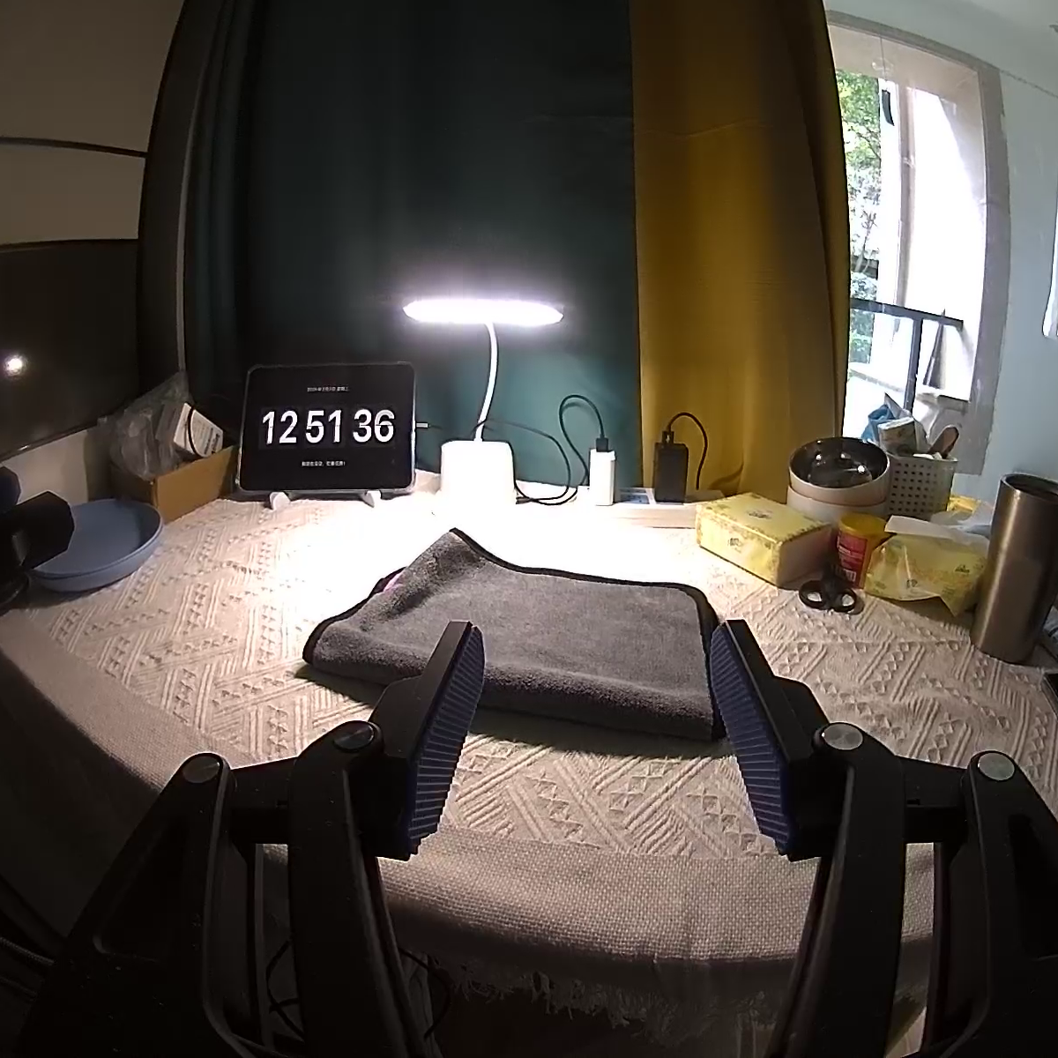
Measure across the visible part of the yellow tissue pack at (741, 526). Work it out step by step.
Real size ≈ 14.8 cm
Endpoints: (697, 506), (822, 565)
Size in the image = sqrt((822 - 697)^2 + (565 - 506)^2) = 138 px
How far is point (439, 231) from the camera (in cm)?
63.3
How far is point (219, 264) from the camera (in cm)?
62.1
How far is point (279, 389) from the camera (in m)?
0.646
